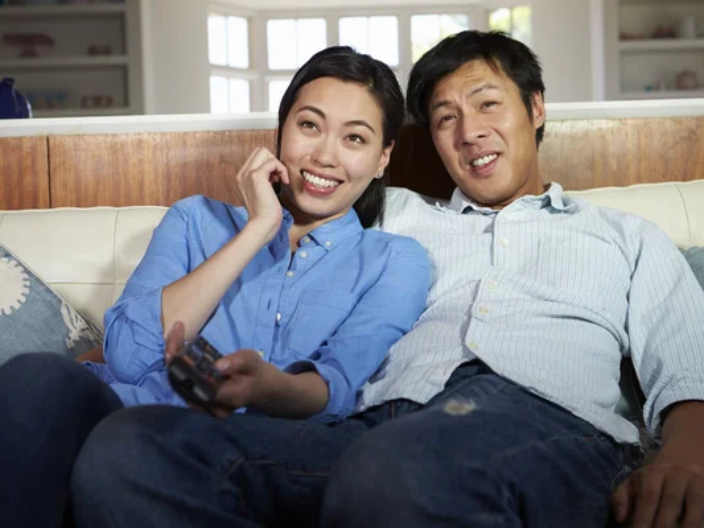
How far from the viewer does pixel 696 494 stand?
117 cm

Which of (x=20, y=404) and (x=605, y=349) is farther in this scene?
(x=605, y=349)

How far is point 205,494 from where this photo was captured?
1.04 meters

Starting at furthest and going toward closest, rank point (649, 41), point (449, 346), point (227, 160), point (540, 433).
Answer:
point (649, 41) → point (227, 160) → point (449, 346) → point (540, 433)

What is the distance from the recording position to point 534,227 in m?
1.59

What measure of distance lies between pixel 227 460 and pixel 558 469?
42cm

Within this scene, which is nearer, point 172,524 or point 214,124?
point 172,524

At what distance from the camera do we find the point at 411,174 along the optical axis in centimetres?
201

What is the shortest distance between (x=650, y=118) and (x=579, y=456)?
1.11 m

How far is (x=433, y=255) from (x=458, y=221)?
0.34 feet

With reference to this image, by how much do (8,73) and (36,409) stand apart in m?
5.91

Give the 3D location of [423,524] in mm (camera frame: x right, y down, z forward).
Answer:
(78, 284, 979)

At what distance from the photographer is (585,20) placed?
720 cm

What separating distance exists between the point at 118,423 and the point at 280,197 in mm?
679

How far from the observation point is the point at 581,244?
1559mm

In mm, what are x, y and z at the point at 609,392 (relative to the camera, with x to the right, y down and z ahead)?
(405, 202, 1410)

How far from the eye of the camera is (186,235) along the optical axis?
1519 mm

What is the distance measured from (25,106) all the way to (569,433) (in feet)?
5.82

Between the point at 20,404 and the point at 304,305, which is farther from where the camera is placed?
the point at 304,305

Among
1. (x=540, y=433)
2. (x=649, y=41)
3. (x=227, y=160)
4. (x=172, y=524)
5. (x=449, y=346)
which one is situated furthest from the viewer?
(x=649, y=41)

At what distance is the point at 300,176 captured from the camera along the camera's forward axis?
155 centimetres

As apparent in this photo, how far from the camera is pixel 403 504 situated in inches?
38.4

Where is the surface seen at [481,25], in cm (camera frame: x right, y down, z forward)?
(109, -201, 757)
